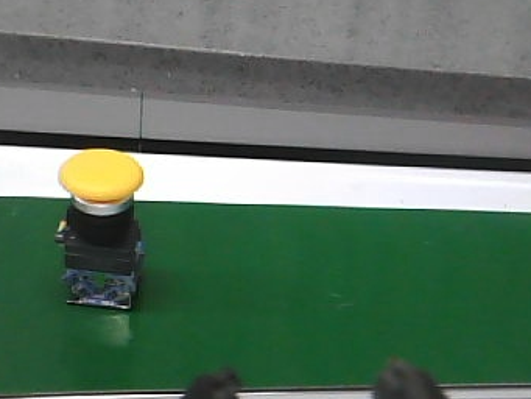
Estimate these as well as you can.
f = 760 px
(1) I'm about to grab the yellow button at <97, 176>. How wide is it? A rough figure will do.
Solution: 4 cm
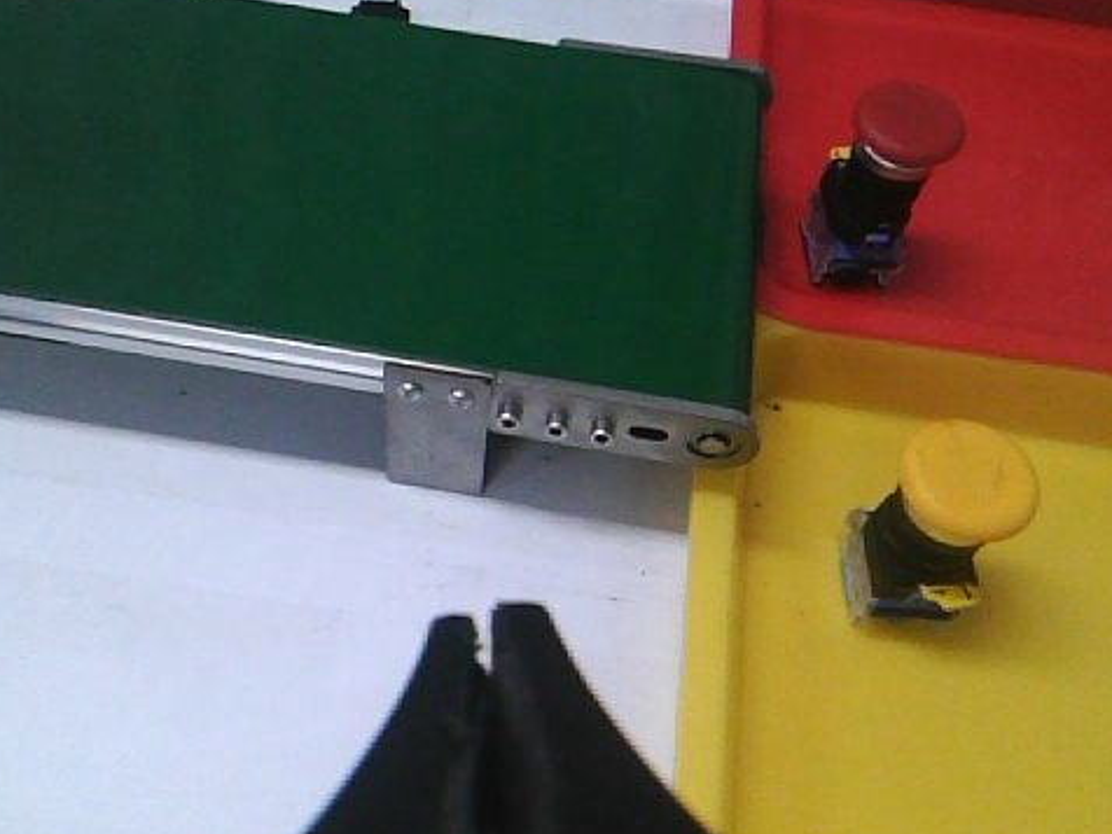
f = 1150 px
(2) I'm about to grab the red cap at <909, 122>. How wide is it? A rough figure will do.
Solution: 4 cm
